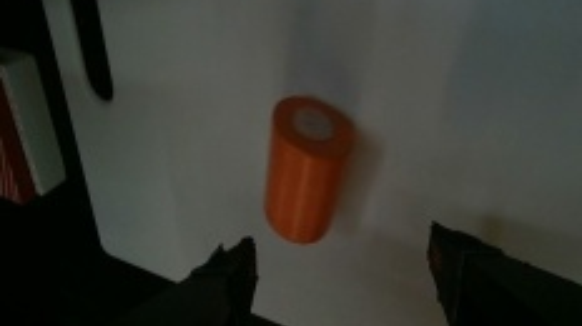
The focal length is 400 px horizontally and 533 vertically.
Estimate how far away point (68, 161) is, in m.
0.293
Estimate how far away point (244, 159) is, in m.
0.223
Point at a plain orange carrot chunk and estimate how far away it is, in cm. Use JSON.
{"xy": [304, 166], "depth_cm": 16.9}
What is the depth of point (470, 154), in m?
0.171
